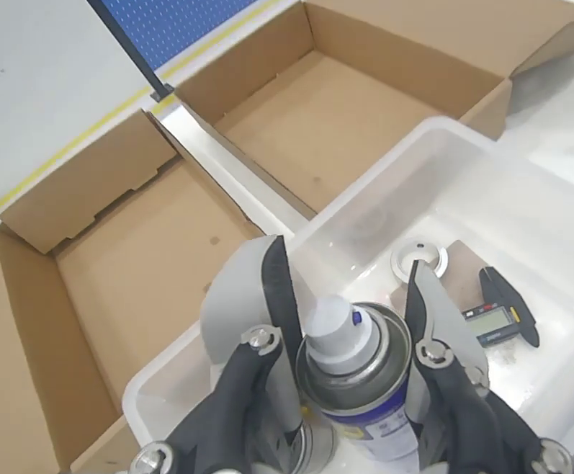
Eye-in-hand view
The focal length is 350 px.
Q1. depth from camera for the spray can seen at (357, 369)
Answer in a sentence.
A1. The spray can seen at (357, 369) sits 4.2 in from the camera.

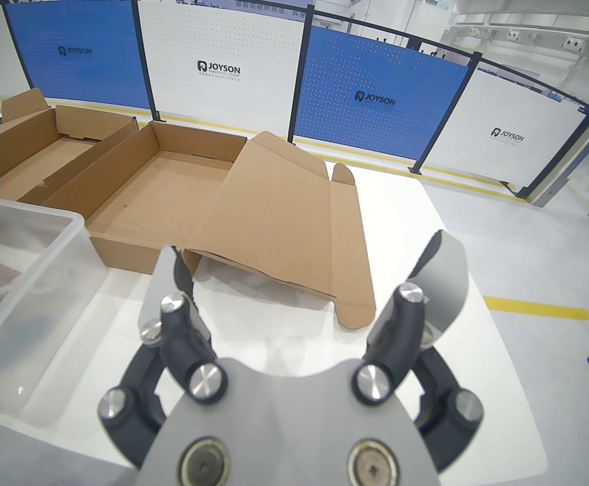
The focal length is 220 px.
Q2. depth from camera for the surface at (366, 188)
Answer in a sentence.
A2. The surface at (366, 188) sits 21.0 in from the camera.

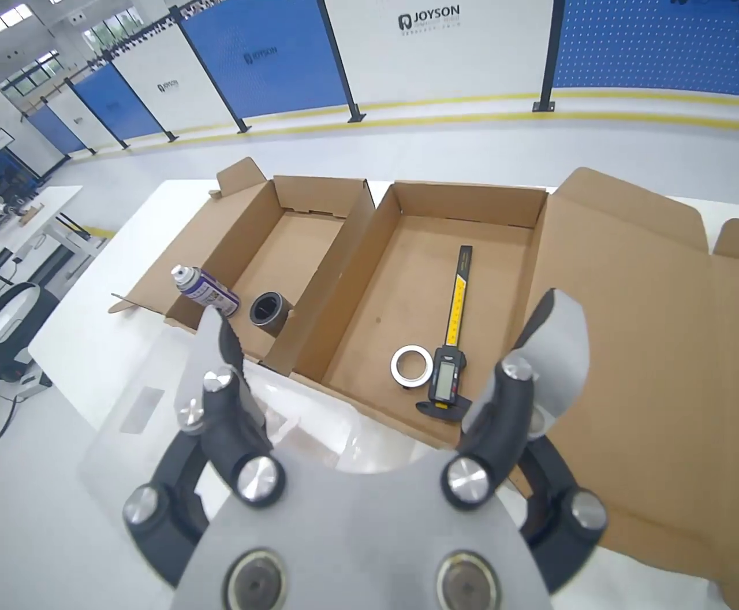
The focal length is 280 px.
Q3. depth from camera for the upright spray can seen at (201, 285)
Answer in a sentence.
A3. The upright spray can seen at (201, 285) sits 15.7 in from the camera.

